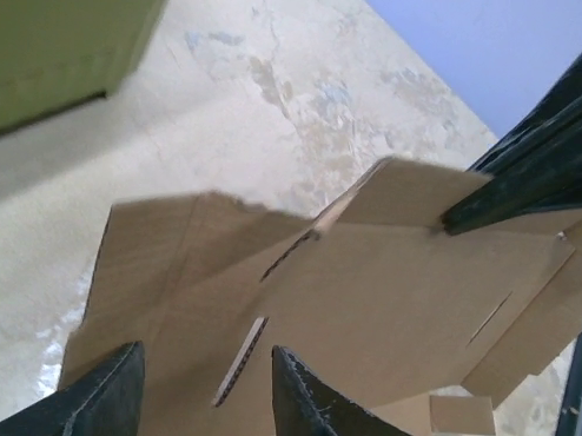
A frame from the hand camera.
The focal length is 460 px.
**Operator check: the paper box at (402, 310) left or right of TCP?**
right

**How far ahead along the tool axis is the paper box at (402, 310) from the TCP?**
about 1.8in

